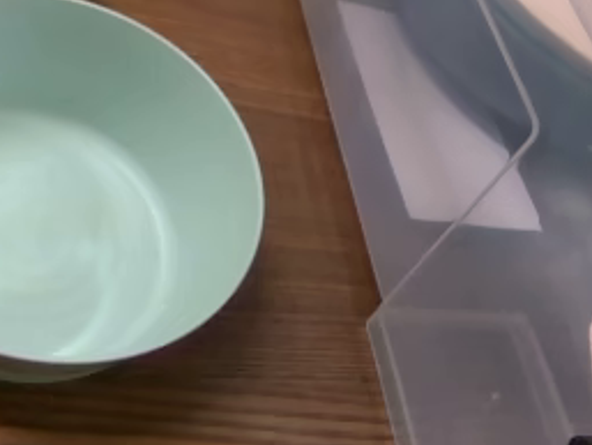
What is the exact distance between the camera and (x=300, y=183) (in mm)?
287

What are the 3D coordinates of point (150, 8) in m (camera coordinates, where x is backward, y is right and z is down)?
(-0.301, -0.060, -0.088)

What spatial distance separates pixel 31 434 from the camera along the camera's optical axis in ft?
0.632

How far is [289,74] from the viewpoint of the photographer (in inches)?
12.50

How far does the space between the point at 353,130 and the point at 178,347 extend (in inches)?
4.87

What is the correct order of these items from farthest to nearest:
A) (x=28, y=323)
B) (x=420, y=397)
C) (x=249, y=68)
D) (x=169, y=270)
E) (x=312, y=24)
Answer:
1. (x=312, y=24)
2. (x=249, y=68)
3. (x=420, y=397)
4. (x=169, y=270)
5. (x=28, y=323)

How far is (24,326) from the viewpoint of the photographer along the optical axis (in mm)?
206

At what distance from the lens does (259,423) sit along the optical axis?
22.6cm

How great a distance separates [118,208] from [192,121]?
0.038 m

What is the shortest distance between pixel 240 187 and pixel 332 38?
133 mm

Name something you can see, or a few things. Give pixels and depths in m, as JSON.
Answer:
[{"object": "mint bowl", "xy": [35, 208], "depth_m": 0.225}]

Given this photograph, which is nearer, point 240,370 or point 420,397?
point 240,370

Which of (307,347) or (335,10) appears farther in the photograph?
(335,10)

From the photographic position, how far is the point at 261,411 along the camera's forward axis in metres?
0.229

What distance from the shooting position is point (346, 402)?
245 millimetres

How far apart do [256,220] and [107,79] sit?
0.239 ft

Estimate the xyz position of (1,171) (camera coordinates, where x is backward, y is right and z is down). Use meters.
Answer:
(-0.226, -0.093, -0.016)

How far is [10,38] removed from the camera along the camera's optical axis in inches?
8.57
